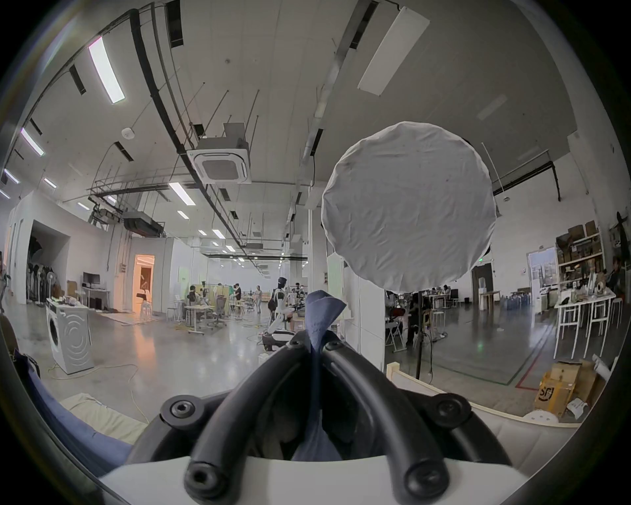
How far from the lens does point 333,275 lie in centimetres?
430.3

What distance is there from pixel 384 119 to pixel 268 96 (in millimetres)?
2808

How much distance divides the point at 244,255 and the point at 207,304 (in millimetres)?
2669

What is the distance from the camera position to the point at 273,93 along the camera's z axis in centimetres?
304.6

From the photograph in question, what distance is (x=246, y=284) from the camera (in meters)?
7.059

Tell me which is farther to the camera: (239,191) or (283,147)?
(239,191)

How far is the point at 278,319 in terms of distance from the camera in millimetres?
3642

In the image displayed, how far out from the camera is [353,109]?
3.488 m

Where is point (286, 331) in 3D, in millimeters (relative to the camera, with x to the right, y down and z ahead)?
(-624, 1691, 3770)

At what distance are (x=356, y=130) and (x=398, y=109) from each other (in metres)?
1.254

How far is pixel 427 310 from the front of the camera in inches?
139.26

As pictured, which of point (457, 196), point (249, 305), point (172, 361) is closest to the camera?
point (457, 196)

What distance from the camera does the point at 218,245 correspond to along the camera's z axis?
716.6 centimetres

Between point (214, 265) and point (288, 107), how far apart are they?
20.117 ft

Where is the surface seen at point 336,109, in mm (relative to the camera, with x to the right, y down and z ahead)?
(492, -3328, 3531)

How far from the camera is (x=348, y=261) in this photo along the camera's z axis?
3.221 ft

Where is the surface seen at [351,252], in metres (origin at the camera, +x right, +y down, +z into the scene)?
(0.184, -0.001, 0.945)

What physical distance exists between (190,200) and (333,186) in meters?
4.575

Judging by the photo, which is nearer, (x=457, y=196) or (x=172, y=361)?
(x=457, y=196)

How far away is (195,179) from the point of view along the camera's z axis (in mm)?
3479

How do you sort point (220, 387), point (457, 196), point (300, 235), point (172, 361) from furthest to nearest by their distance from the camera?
point (300, 235) > point (172, 361) > point (220, 387) > point (457, 196)

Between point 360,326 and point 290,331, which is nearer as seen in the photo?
point 360,326

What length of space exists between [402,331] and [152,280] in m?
8.034
